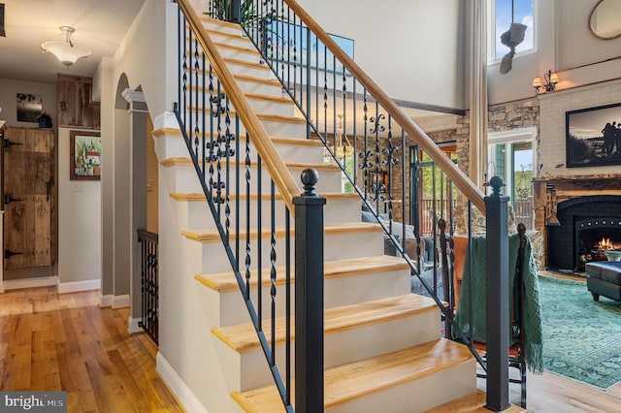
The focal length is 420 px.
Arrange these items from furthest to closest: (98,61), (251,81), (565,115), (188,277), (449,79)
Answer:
(449,79) → (565,115) → (98,61) → (251,81) → (188,277)

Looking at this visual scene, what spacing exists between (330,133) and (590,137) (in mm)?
5487

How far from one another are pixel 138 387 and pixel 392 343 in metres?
1.72

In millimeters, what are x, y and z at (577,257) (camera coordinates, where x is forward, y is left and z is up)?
(6602, -4240, -808)

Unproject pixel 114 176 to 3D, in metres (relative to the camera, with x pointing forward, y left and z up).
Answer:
(4.63, 2.18, 0.33)

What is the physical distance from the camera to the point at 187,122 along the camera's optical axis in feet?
9.53

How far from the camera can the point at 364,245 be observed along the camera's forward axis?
108 inches

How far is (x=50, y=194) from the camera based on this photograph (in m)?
5.80

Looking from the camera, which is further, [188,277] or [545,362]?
[545,362]

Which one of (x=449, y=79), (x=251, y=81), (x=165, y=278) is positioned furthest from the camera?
(x=449, y=79)

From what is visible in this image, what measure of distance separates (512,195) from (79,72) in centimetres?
730

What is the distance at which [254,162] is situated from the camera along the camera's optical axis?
9.25 feet

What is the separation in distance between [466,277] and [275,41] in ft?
14.5

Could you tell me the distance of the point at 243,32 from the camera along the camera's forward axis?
4.17 m

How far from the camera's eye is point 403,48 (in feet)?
24.0

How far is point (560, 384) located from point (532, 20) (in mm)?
6931

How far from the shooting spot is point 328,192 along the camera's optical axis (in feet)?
10.1

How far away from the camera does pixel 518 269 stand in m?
2.36

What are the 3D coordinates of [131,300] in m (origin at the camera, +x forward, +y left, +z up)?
(3.90, 1.68, -0.88)

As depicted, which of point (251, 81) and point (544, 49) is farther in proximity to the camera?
point (544, 49)

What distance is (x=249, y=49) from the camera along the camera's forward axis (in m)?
3.91

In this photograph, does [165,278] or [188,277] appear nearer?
[188,277]

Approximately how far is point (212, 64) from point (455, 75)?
23.0 feet
